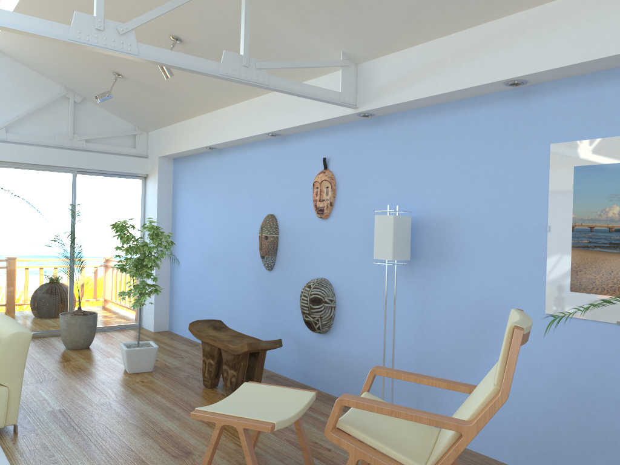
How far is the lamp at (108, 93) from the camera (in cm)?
549.2
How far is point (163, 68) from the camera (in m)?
4.347
